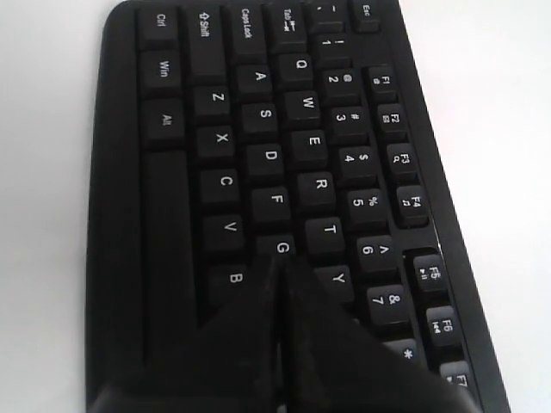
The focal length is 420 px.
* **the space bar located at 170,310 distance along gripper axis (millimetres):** 24
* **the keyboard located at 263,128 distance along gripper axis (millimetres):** 72
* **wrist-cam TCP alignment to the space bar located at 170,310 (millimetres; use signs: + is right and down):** -38, 18
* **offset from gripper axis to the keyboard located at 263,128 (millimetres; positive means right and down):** -6, -36
